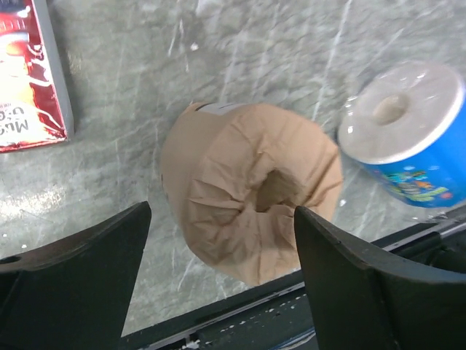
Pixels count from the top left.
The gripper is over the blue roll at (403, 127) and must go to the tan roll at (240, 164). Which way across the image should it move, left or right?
left
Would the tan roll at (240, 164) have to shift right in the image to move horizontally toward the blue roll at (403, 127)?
yes
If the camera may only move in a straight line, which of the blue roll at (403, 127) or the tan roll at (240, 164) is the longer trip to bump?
the blue roll
